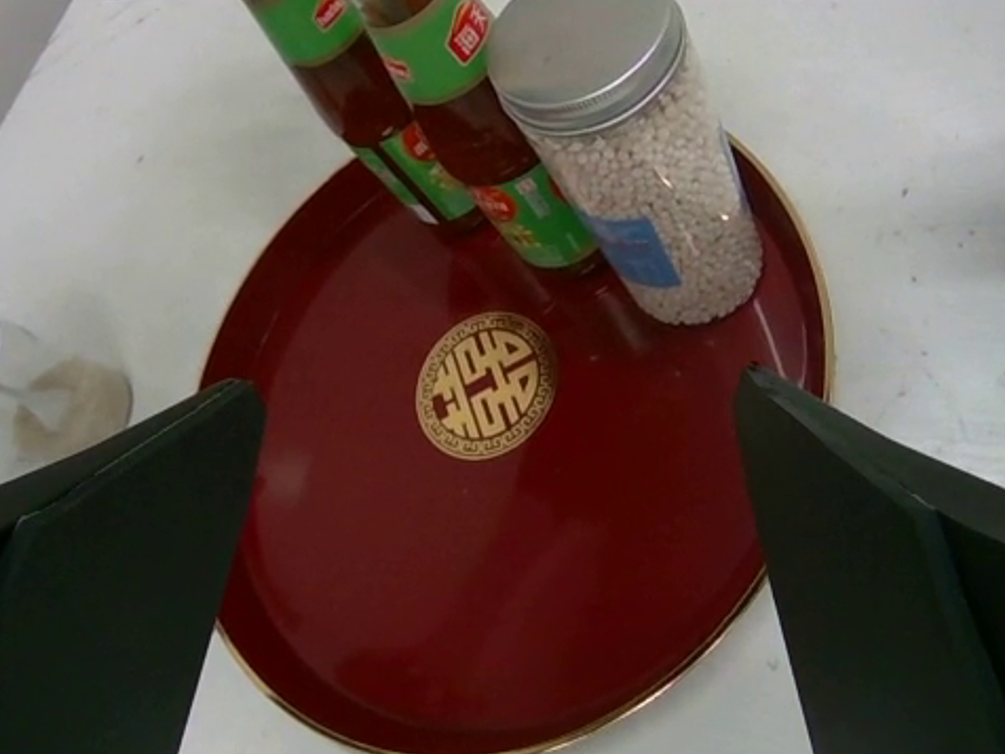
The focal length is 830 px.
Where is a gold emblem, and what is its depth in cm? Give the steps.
Pixel: (488, 374)
Edge pixels: (485, 313), (485, 457)
Size in pixels = 457 - 313 = 144 px
Physical size ≈ 6.9 cm
Depth = focal length * physical size / size in pixels = 830 * 6.9 / 144 = 39.8 cm
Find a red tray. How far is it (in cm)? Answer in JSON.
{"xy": [499, 537], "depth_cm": 33.9}
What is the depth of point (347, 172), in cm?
44.6
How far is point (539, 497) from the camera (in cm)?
34.0
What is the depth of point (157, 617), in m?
0.11
